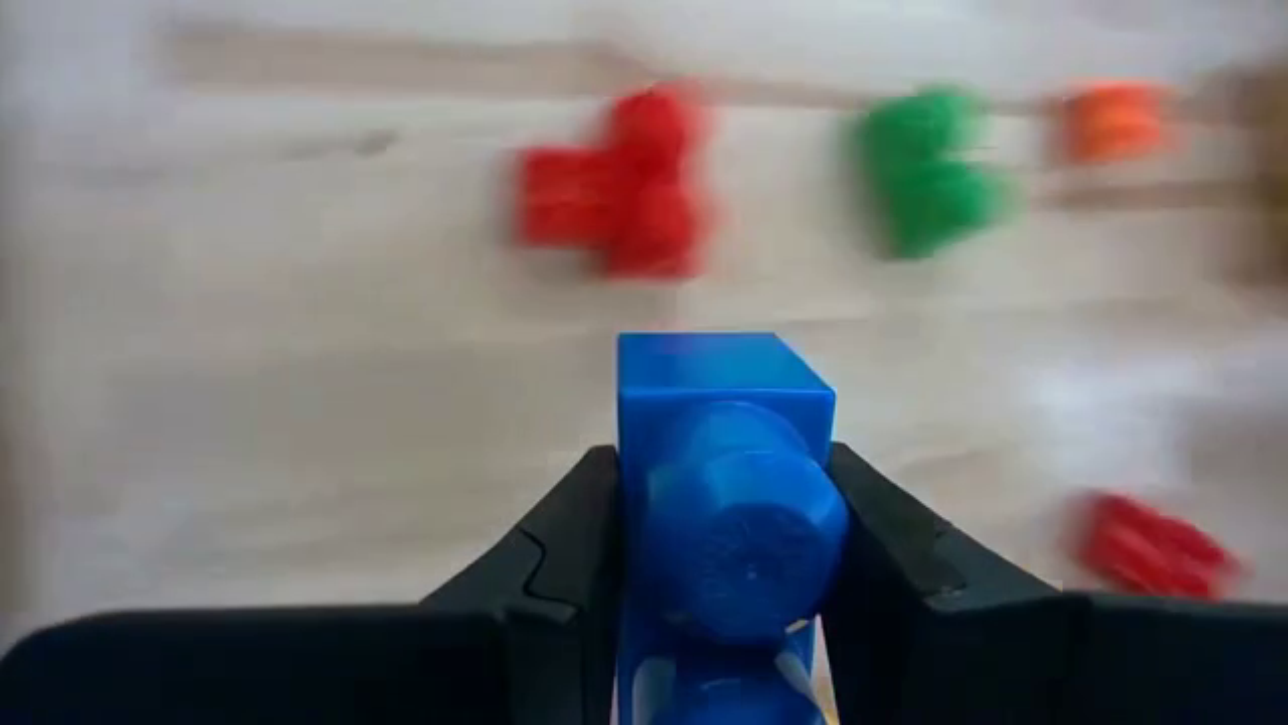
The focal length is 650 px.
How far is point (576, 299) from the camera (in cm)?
24.1
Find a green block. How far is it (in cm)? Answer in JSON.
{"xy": [936, 192], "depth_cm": 25.1}
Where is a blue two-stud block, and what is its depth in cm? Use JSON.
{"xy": [727, 405], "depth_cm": 8.9}
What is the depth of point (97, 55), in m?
0.204
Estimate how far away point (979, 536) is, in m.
0.284
